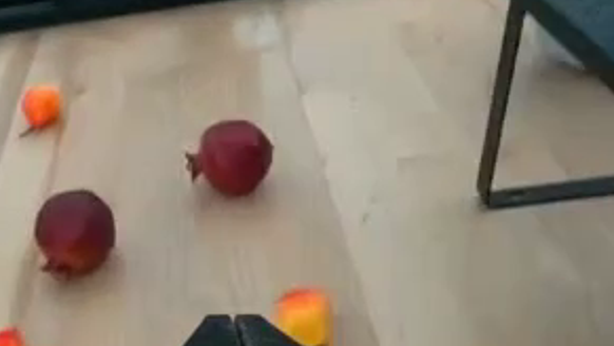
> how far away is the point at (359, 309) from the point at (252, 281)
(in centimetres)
6.1 centimetres
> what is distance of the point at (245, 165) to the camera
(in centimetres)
43.3 centimetres
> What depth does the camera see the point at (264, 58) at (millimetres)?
606 millimetres
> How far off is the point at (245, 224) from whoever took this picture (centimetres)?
42.4 centimetres
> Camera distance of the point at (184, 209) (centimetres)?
43.7 centimetres
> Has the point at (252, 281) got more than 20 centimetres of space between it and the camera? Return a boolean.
true
